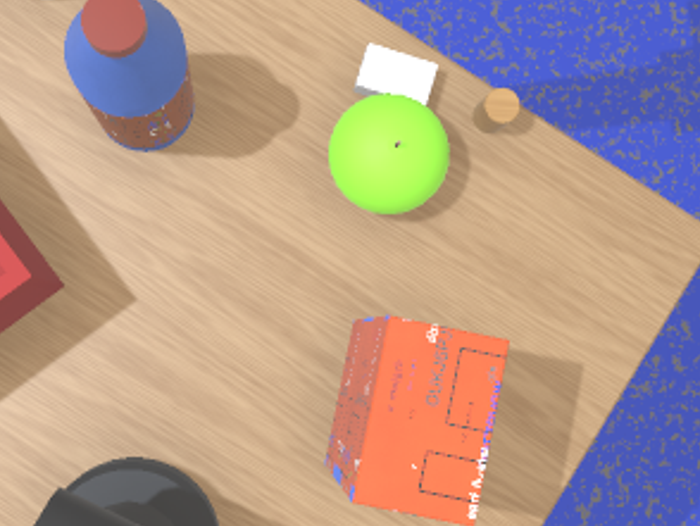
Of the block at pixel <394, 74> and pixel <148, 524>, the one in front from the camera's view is pixel <148, 524>.
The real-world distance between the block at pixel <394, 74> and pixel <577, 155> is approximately 13 centimetres.
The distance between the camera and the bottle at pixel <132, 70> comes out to 57 centimetres.
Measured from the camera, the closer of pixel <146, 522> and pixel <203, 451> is pixel <146, 522>.
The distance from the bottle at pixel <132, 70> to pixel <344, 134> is 16 centimetres.
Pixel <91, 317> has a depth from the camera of 72 centimetres.
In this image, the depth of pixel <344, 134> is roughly 69 centimetres.
